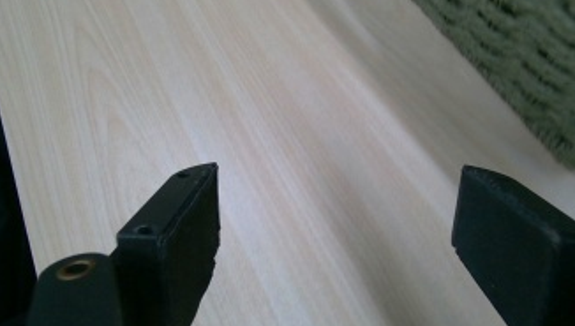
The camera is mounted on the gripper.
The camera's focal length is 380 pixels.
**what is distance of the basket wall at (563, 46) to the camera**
12.1 centimetres

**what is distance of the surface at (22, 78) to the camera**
25.7 centimetres

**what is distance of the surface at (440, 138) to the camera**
17.0 centimetres

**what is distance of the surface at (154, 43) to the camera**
23.5 centimetres

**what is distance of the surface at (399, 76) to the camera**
18.4 centimetres

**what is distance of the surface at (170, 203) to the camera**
7.9 centimetres

